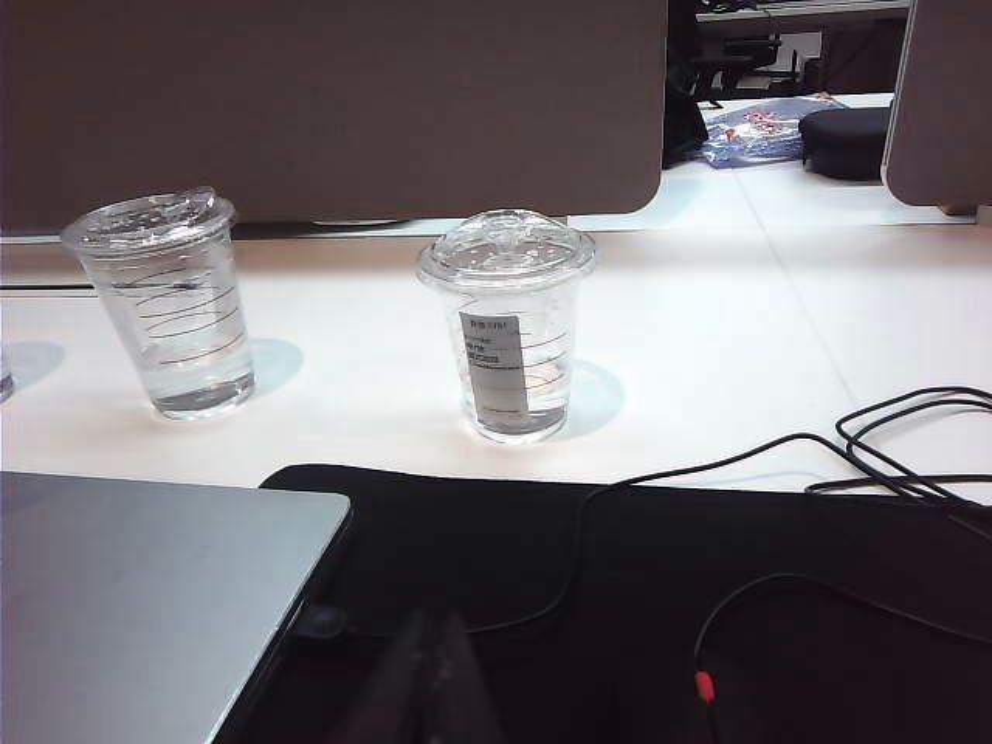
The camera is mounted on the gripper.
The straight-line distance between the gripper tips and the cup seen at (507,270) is 10.3 inches.
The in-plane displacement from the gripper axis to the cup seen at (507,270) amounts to 0.2 inches to the right and 2.2 inches down.
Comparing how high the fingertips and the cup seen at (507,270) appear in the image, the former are lower.
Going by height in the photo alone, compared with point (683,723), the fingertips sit higher.
